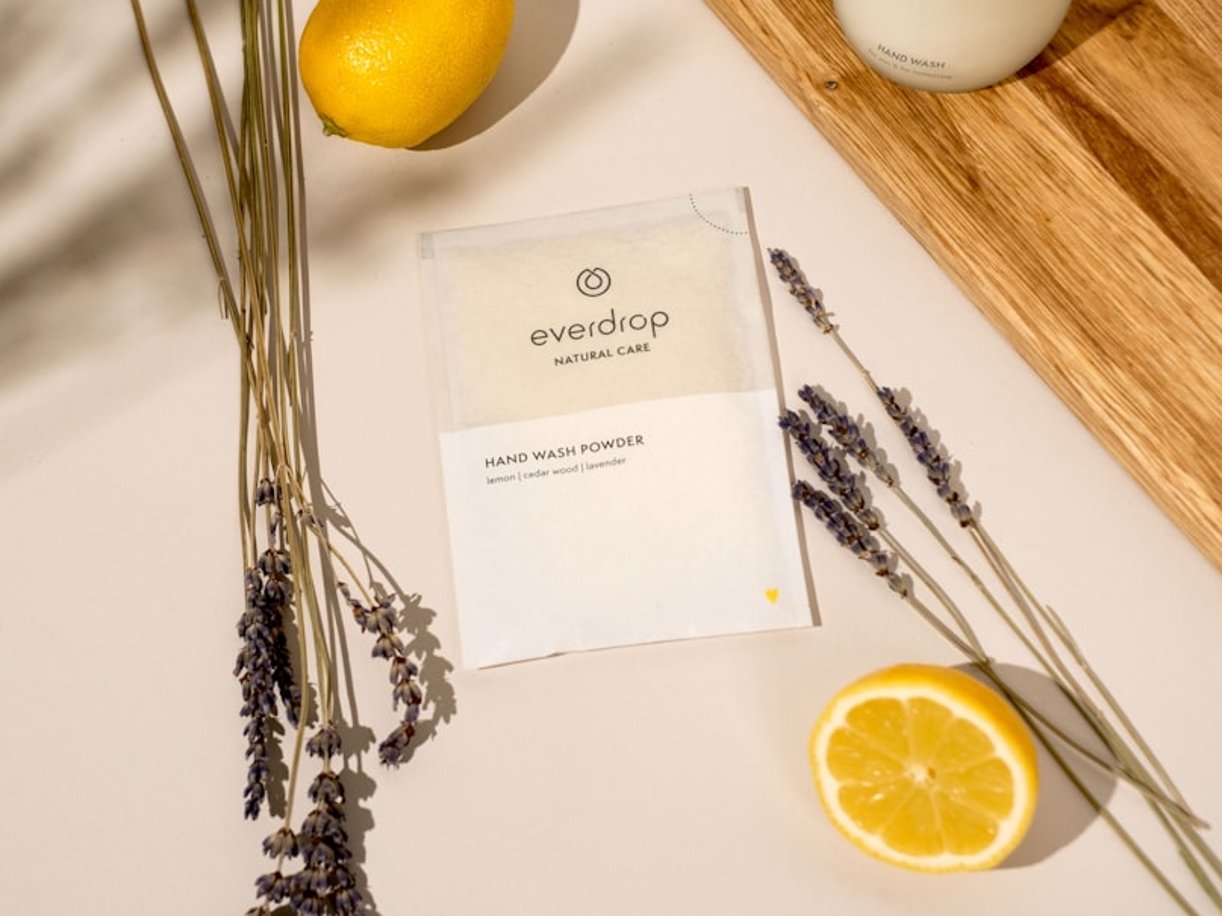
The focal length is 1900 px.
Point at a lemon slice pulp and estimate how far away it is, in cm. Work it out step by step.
Position in the image: (925, 769)
Opposite edges: (818, 718), (1031, 819)
Apparent size = √((1031 - 818)² + (819 - 718)²) = 236 px
Actual size ≈ 6.5 cm
Depth = focal length · actual size / apparent size = 1900 · 6.5 / 236 = 52.3 cm
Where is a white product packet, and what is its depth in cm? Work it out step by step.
Position in the image: (611, 430)
Opposite edges: (583, 212), (633, 644)
Apparent size = √((633 - 583)² + (644 - 212)²) = 435 px
Actual size ≈ 13.5 cm
Depth = focal length · actual size / apparent size = 1900 · 13.5 / 435 = 59.0 cm
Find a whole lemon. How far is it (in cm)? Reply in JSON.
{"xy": [409, 34], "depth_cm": 57.8}
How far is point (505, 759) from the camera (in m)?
0.567
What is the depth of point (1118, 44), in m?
0.587
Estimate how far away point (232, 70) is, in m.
0.651
